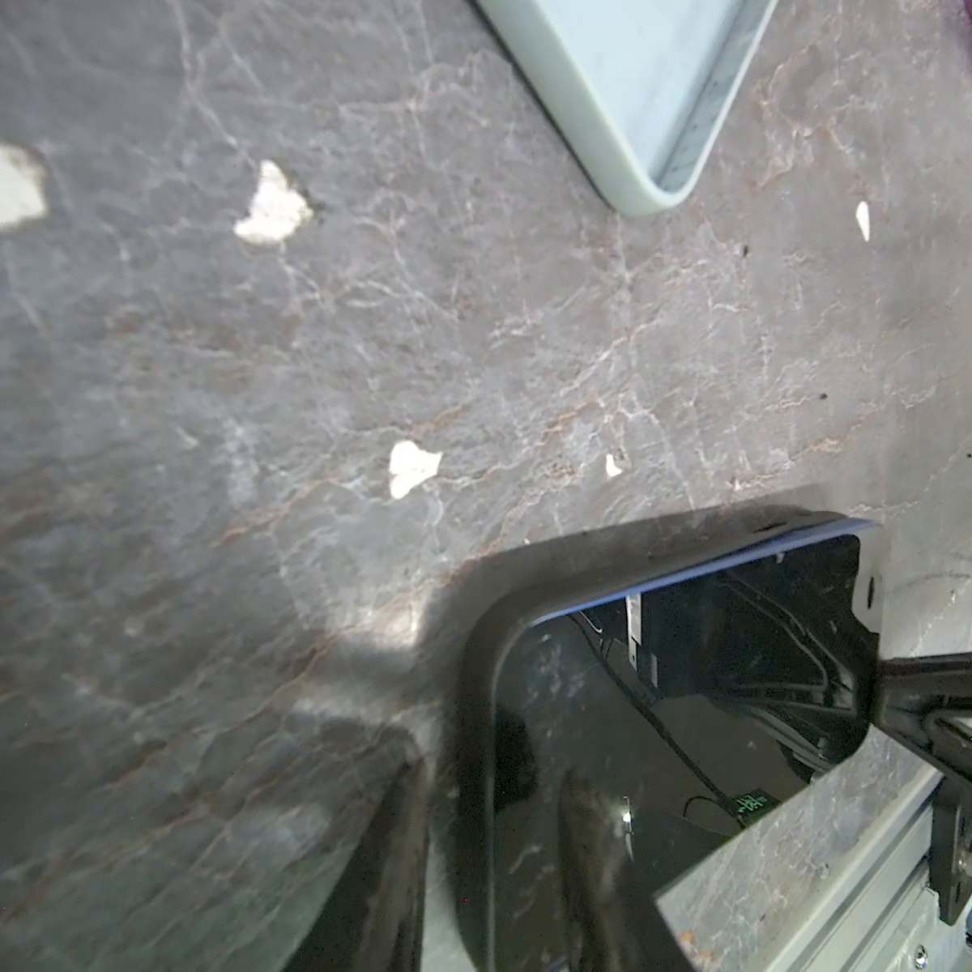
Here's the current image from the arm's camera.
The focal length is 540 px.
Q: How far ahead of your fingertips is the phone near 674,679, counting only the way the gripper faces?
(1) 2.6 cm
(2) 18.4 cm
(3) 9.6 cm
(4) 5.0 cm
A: (1) 2.6 cm
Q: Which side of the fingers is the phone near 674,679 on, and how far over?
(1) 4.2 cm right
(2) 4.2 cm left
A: (1) 4.2 cm right
